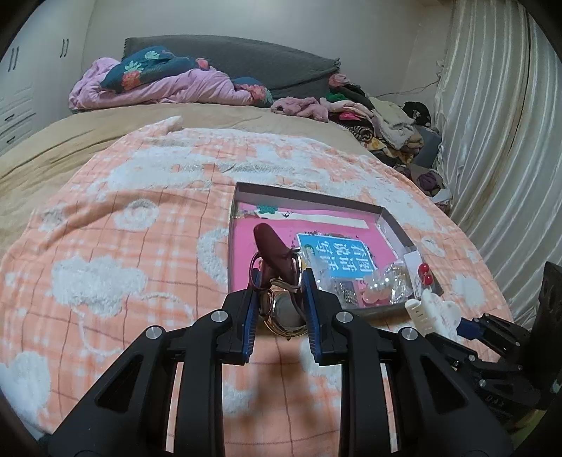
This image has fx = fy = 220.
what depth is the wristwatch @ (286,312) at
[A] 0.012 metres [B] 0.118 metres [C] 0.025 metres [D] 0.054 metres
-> B
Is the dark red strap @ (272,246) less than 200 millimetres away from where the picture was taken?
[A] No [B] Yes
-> B
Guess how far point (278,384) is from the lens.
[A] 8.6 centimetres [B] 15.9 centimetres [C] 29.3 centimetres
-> B
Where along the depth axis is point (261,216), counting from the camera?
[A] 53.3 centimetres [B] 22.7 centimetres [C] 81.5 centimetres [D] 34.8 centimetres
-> D
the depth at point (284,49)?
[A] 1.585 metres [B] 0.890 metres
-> A
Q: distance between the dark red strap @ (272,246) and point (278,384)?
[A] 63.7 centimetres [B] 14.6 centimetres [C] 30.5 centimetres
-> B
